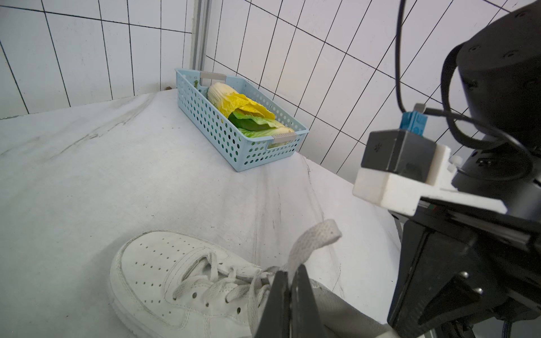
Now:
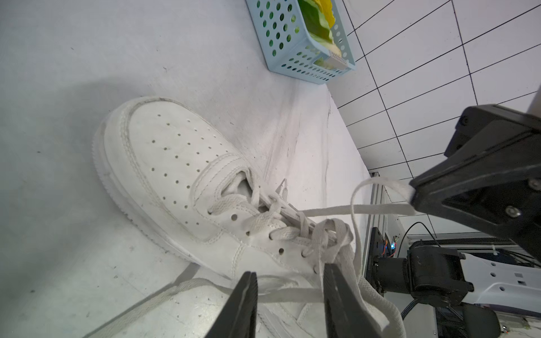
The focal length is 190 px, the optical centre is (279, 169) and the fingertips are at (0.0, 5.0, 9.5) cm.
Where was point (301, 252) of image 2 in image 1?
[252, 303]
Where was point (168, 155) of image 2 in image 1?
[146, 268]
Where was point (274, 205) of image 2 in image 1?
[231, 273]
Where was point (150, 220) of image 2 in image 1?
[142, 326]
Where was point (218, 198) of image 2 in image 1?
[179, 284]
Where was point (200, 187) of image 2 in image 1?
[167, 282]
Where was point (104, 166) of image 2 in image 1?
[111, 295]
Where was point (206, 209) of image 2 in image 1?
[171, 296]
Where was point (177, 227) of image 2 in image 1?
[158, 322]
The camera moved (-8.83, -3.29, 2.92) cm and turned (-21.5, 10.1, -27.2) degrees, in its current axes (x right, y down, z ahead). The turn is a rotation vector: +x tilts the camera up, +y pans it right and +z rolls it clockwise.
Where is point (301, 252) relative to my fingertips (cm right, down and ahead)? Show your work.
Same point in image 1: (252, 303)
Lens distortion: small
With the camera's turn undone = (252, 303) rotated by (21.5, -10.1, 27.2) degrees = (186, 192)
Shift in x = 186 - 301 = -115 px
Pixels from centre = 186 - 279 = -93 px
Depth = (focal length · move right - pixels from centre · move ahead) / shift = (190 · (-8.83) - (-93) · 2.92) / (-115) = (-1677.7 - (-271.56)) / (-115) = -1406.14 / (-115) = 12.2 cm
Right of the camera ≈ 1.4 cm
Down from the camera ≈ 5.0 cm
Offset = (right, down, depth) - fingertips = (1.4, 5.0, 12.2) - (0.0, 5.0, 9.5) = (1.4, 0.0, 2.7) cm
Would the fingertips close on that exact spot? no
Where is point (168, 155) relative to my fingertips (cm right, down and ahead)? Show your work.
Same point in image 1: (146, 268)
Lens distortion: small
With the camera's turn undone = (146, 268) rotated by (21.5, -10.1, 27.2) degrees = (81, 116)
Shift in x = 81 - 168 = -87 px
Pixels from centre = 81 - 279 = -198 px
Depth = (focal length · move right - pixels from centre · move ahead) / shift = (190 · (-8.83) - (-198) · 2.92) / (-87) = (-1677.7 - (-578.16)) / (-87) = -1099.54 / (-87) = 12.6 cm
Right of the camera = (x - centre x) · depth / focal length = (168 - 279) · 12.6 / 190 = -7.4 cm
Down from the camera = (y - centre y) · depth / focal length = (155 - 169) · 12.6 / 190 = -0.9 cm
Offset = (right, down, depth) - fingertips = (-7.4, -0.9, 12.6) - (0.0, 5.0, 9.5) = (-7.4, -5.9, 3.1) cm
Would the fingertips close on that exact spot? no
